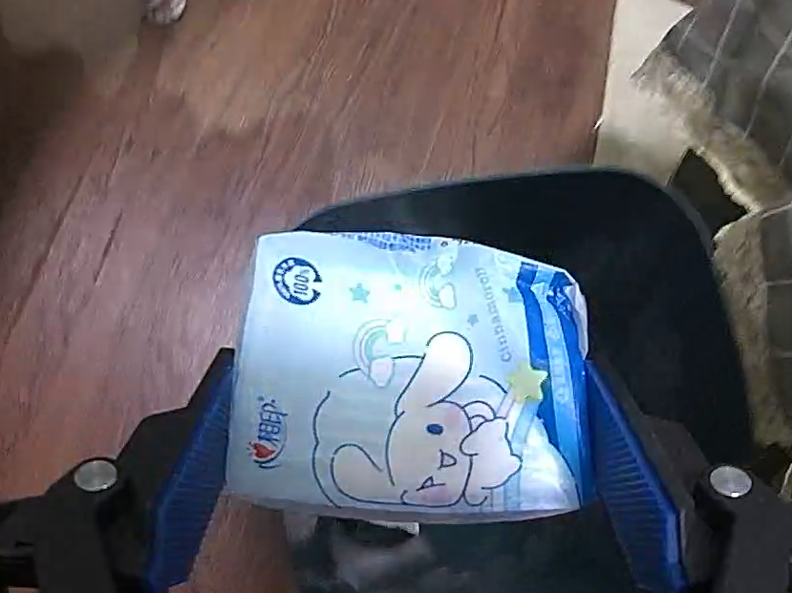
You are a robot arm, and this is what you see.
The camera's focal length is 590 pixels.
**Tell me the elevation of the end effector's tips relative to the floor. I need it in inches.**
15.5 inches

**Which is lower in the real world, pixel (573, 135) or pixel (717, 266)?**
pixel (573, 135)

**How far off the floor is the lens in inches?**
20.7 inches

